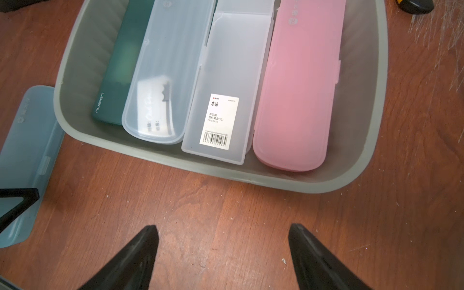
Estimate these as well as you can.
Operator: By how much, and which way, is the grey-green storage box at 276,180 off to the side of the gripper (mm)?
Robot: 46 to the right
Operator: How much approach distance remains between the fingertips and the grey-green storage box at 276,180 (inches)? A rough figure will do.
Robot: 2
